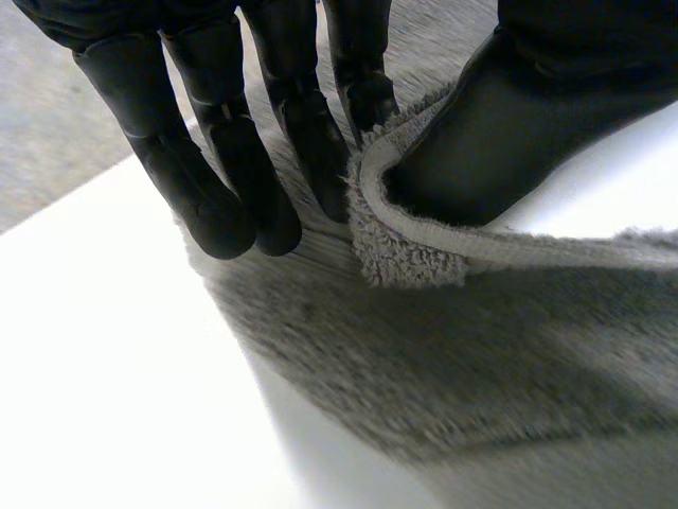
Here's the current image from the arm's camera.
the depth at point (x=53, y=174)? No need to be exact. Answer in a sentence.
The depth at point (x=53, y=174) is 0.55 m.
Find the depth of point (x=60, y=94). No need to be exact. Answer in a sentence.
Along the camera's viewing axis, point (x=60, y=94) is 0.51 m out.
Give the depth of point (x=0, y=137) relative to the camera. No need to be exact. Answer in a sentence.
From the lens, point (x=0, y=137) is about 0.51 m away.
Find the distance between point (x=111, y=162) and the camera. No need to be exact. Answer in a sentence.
The distance from the camera to point (x=111, y=162) is 0.57 m.
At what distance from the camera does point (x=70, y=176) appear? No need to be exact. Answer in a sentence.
The distance from the camera to point (x=70, y=176) is 0.55 m.
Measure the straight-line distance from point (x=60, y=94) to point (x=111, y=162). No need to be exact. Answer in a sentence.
The 3D distance between point (x=60, y=94) and point (x=111, y=162) comes to 0.10 m.
